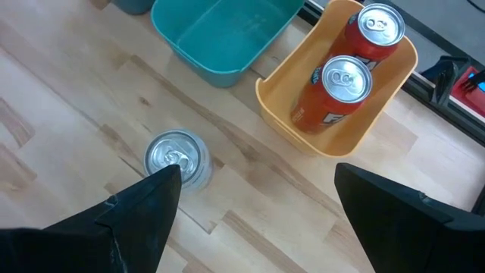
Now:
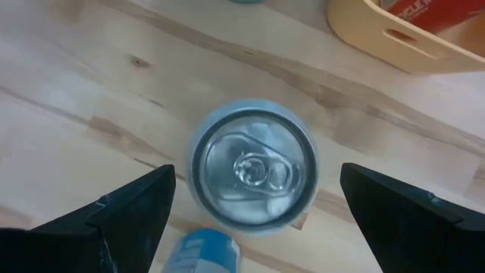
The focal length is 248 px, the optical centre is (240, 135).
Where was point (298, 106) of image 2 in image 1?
[231, 153]
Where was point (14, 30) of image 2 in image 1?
[80, 64]
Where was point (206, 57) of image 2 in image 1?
[185, 109]
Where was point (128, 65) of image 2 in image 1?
[137, 101]
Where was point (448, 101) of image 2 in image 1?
[323, 175]
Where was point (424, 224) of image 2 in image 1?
on the gripper
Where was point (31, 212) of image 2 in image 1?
[37, 172]
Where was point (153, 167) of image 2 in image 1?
[129, 165]
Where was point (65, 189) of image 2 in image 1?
[67, 163]
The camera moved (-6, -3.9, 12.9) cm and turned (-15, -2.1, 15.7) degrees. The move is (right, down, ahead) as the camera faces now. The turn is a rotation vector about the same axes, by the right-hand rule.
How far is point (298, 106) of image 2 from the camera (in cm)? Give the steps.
Same point in image 1: (231, 153)
Lens distortion: small
With the camera's turn undone = (231, 153) rotated by (15, 2.1, -15.7) degrees = (236, 89)
Parallax in x = 236 - 298 = -62 px
Pixels from centre = 236 - 240 = -4 px
Depth = (focal length · move right - pixels from centre · move ahead) / parallax = (248 · (-6) - (-4) · 12.9) / (-62) = (-1488 - (-51.6)) / (-62) = -1436.4 / (-62) = 23.2 cm
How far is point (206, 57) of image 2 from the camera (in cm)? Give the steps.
Same point in image 1: (185, 109)
Lens distortion: small
With the camera's turn undone = (185, 109) rotated by (15, 2.1, -15.7) degrees = (177, 57)
Parallax in x = 177 - 206 = -29 px
Pixels from centre = 177 - 240 = -63 px
Depth = (focal length · move right - pixels from centre · move ahead) / parallax = (248 · (-6) - (-63) · 12.9) / (-29) = (-1488 - (-812.7)) / (-29) = -675.3 / (-29) = 23.3 cm
